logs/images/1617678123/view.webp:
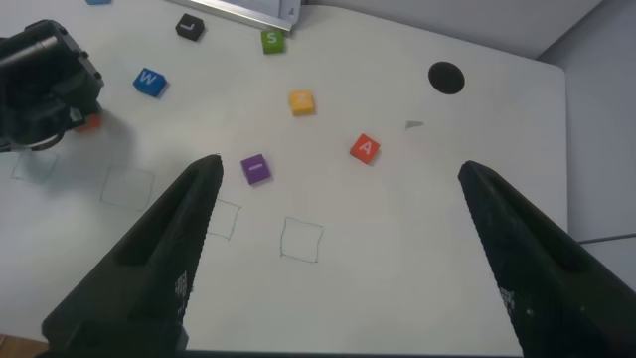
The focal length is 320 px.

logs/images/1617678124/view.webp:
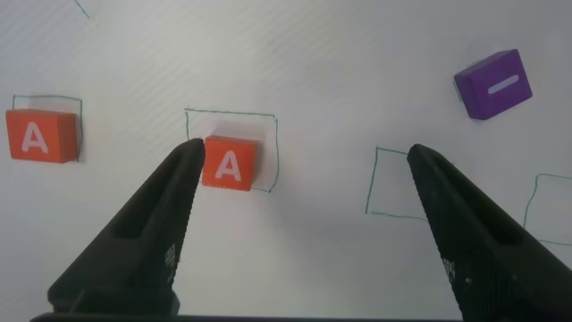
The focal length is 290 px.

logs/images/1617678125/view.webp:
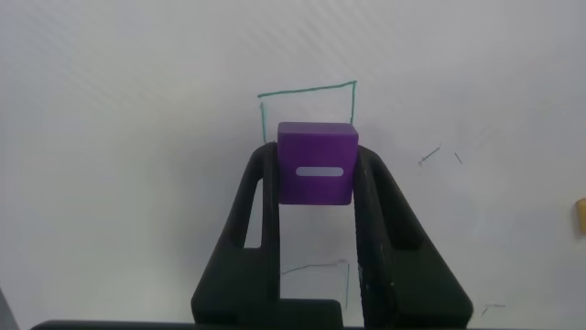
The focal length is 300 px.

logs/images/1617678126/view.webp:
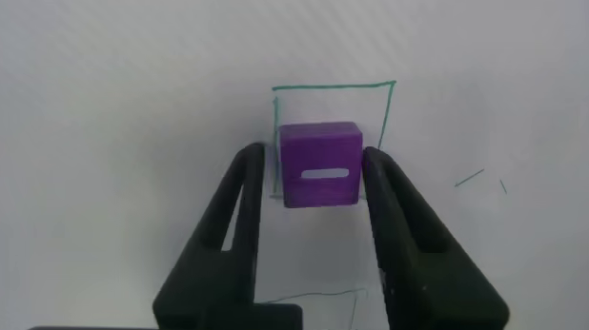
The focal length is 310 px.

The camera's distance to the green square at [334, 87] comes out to 0.119 meters.
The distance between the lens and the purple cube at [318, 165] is 0.132 meters.
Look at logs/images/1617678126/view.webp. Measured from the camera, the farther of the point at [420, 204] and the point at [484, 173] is the point at [484, 173].
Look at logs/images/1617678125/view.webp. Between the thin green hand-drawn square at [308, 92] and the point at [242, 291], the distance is 0.101 meters.
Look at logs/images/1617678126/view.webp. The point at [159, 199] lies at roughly 0.134 meters from the camera.
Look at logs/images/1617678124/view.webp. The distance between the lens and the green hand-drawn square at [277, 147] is 0.187 meters.
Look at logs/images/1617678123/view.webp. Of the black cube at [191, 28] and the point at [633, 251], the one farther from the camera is the black cube at [191, 28].
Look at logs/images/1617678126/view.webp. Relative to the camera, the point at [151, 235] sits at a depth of 0.142 meters.
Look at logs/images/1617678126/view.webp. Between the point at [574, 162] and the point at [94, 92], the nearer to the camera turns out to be the point at [94, 92].
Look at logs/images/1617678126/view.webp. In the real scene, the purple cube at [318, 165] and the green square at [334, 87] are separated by 0.033 meters, point to point.
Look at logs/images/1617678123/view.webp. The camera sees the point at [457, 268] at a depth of 0.419 meters.
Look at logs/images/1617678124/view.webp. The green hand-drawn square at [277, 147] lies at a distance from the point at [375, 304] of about 0.140 meters.
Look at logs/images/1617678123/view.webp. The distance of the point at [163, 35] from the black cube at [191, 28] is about 0.047 meters.
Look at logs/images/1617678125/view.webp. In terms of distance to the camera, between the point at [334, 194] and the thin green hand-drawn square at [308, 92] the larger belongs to the thin green hand-drawn square at [308, 92].
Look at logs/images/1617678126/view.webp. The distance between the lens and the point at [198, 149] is 0.126 meters.
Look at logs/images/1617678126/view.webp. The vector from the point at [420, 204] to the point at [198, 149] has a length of 0.087 meters.
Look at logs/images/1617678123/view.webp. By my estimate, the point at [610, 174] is 0.423 meters from the camera.
